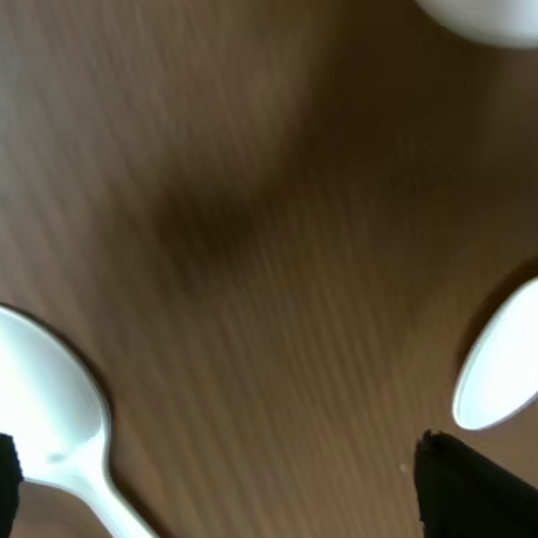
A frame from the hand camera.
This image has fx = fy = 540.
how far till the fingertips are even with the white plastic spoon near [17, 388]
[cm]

Approximately 4.6 centimetres.

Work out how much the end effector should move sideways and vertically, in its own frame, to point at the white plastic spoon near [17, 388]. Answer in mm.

It's 52 millimetres left and 20 millimetres down in the gripper's frame.

